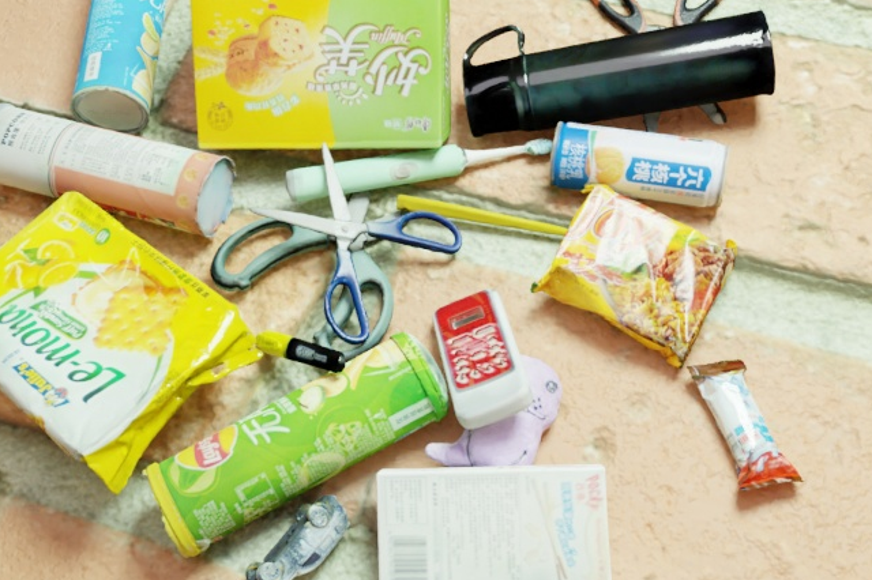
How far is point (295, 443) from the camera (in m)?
0.861
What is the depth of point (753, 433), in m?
0.869
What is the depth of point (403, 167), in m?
1.013
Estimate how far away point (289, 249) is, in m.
0.991
